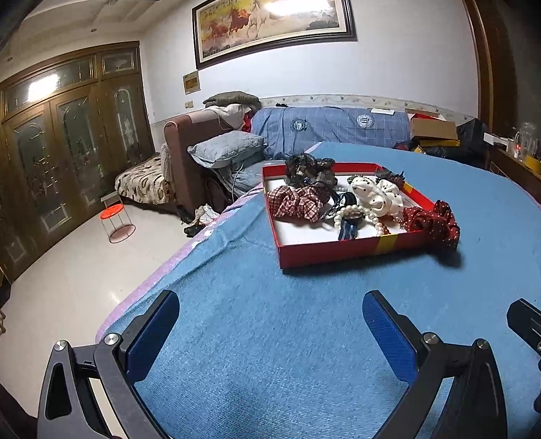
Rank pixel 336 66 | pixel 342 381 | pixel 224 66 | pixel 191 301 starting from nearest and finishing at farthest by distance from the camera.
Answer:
pixel 342 381 < pixel 191 301 < pixel 336 66 < pixel 224 66

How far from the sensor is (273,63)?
6.030 feet

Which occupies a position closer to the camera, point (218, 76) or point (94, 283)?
point (94, 283)

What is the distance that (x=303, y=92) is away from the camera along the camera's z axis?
6.206ft

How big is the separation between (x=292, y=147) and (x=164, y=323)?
190.5cm

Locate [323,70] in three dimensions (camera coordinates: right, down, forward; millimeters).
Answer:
(499, -1435, 1673)

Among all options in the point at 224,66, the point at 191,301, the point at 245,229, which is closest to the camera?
the point at 191,301

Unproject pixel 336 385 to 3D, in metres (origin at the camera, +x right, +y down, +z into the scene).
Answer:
(0.052, 0.129, 0.126)

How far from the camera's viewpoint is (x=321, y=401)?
0.117 m

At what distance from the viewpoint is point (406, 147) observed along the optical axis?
1.245m

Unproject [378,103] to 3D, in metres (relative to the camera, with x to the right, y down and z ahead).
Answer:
(0.978, -1.071, 1.589)

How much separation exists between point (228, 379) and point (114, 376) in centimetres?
13.1

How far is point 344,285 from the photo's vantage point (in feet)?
0.695

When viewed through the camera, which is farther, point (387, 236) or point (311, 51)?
point (311, 51)

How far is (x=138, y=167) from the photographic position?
2.639m

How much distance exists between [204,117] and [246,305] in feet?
6.126

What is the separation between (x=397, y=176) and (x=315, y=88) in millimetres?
1902

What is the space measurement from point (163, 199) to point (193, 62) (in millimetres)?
1914

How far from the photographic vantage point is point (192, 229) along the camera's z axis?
178.1 centimetres

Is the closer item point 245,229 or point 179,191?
point 245,229

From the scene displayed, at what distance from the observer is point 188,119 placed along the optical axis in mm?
1567

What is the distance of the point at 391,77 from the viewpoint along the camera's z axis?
4.596 ft

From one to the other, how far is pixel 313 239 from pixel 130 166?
3711mm
